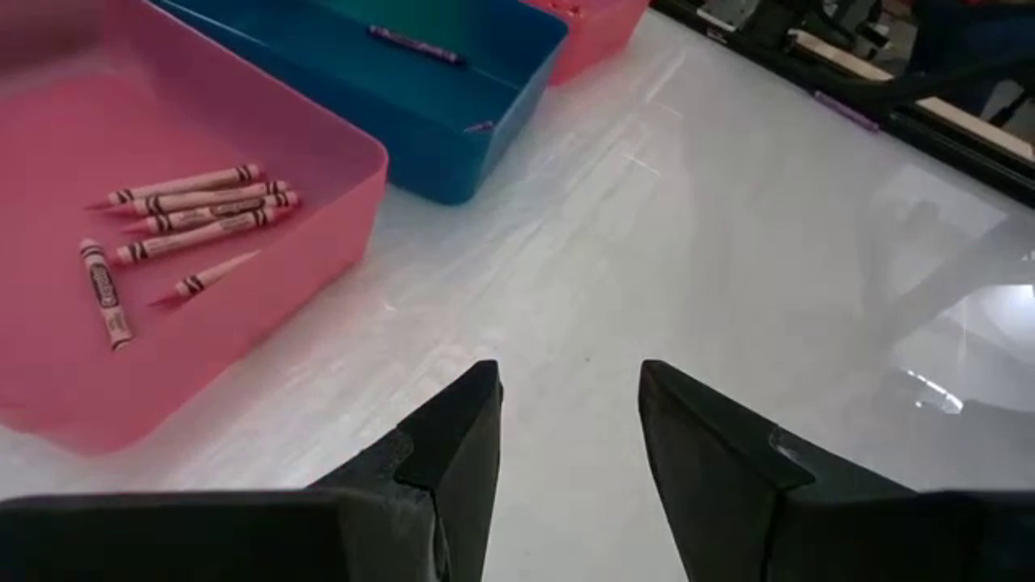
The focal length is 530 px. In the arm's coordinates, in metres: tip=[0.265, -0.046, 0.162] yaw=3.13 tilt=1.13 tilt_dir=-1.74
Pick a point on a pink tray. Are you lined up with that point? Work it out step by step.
Pink tray: pixel (304, 256)
Going straight down, the gripper lands: below the picture
Offset right in the picture: about -0.084 m
Offset up in the picture: about 0.121 m
Picture right, in the arm's axes = (cos(yaw), sin(yaw)) = (cos(3.13), sin(3.13)) = (-1.000, 0.012)
Picture up, in the arm's axes = (-sin(yaw), cos(yaw)) = (-0.012, -1.000)
Move = offset right * picture right + offset up * picture up = -0.084 * (-1.000, 0.012) + 0.121 * (-0.012, -1.000) = (0.083, -0.122) m
New position = tip + move = (0.265, -0.046) + (0.083, -0.122) = (0.348, -0.168) m
Length of the move = sqrt(0.083^2 + (-0.122)^2) = 0.148 m
Lined up (within 0.02 m)? 0.148 >= 0.02, so no
